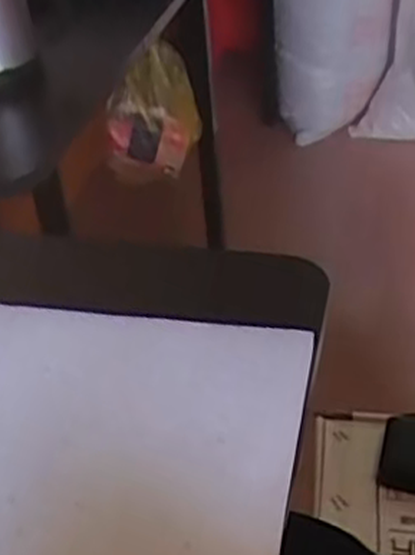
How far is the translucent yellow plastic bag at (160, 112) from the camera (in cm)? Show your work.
Endpoints: (154, 40), (160, 178)
Actual size ≈ 22.2 cm
Size in pixels = √((160 − 154)² + (178 − 40)²) = 138 px
Focal length ≈ 810 px
Distance from the camera = focal length × actual size ÷ size in pixels = 810 × 22.2 ÷ 138 = 130.3 cm
